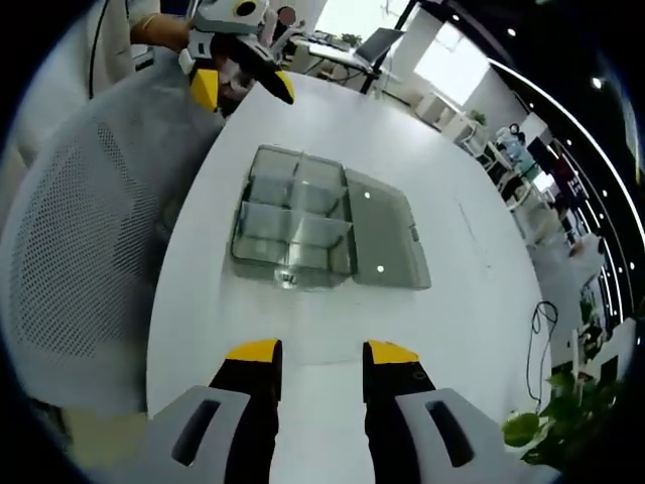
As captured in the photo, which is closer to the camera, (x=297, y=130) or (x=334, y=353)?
(x=334, y=353)

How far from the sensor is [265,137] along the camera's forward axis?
32.5 cm

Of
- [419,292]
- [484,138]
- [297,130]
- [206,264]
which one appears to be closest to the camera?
[206,264]

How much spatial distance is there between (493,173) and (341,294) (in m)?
3.987

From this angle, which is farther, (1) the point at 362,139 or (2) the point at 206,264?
(1) the point at 362,139

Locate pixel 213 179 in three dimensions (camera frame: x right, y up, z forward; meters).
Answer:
(-0.146, 0.088, 0.246)

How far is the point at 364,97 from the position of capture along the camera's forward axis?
0.662 meters

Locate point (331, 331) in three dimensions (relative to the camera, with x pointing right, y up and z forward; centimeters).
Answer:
(0.8, -8.7, 20.7)

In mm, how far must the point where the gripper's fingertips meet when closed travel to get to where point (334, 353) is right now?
84

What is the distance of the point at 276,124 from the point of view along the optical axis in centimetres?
35.8

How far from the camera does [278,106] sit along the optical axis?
402mm

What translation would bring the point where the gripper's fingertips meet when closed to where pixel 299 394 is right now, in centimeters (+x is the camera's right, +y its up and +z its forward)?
(-2.6, -7.6, 3.8)

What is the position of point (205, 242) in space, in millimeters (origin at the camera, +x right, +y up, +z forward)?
(-127, 5, 204)

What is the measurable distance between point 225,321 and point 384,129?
59.8 cm

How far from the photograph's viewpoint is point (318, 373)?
0.591 ft

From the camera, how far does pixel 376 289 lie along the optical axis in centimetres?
25.1

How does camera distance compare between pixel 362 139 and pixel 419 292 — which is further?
pixel 362 139

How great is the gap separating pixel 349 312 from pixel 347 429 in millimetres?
132

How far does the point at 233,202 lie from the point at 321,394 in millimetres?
236

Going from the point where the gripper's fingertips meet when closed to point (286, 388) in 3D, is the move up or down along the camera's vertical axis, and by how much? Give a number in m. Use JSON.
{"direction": "down", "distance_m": 0.069}

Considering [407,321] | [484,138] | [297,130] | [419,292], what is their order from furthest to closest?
1. [484,138]
2. [297,130]
3. [419,292]
4. [407,321]

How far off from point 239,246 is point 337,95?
619 millimetres

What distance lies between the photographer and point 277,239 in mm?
237

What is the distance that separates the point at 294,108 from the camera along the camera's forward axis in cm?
41.8

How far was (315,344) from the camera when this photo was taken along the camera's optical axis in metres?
0.195

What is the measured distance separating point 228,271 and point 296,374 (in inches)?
4.77

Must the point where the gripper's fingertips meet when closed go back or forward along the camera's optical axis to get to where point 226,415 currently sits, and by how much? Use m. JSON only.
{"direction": "back", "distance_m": 0.081}
